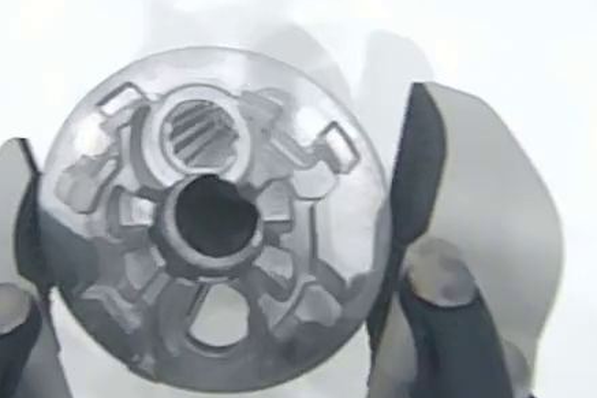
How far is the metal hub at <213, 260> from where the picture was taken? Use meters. 0.10 metres.
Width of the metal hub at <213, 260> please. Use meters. 0.05 metres.
